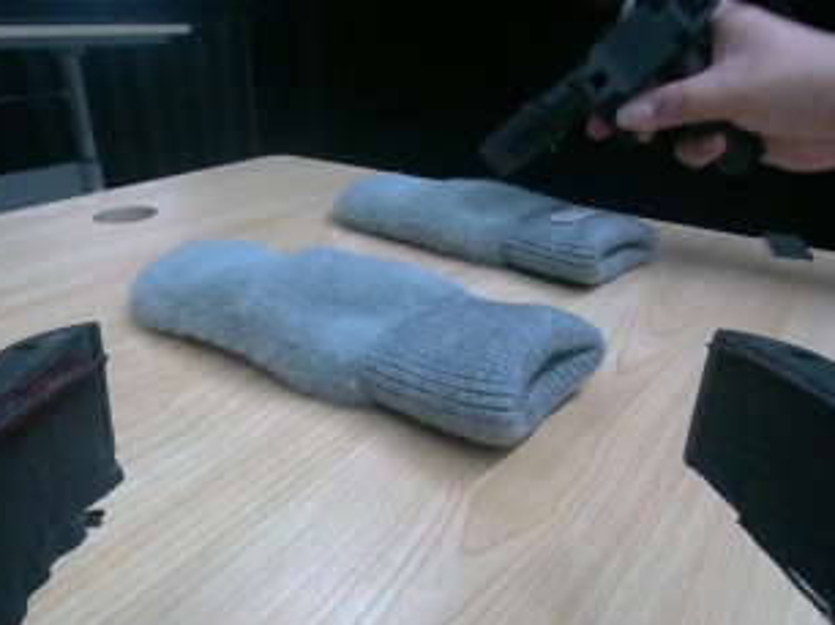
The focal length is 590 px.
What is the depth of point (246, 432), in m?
0.220
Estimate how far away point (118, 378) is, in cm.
25.6
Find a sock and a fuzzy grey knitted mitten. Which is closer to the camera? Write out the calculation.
Sock: at (489, 225), depth: about 36.4 cm
Fuzzy grey knitted mitten: at (361, 328), depth: about 23.8 cm
Compare the depths: 23.8 < 36.4
Answer: fuzzy grey knitted mitten
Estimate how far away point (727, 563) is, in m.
0.163
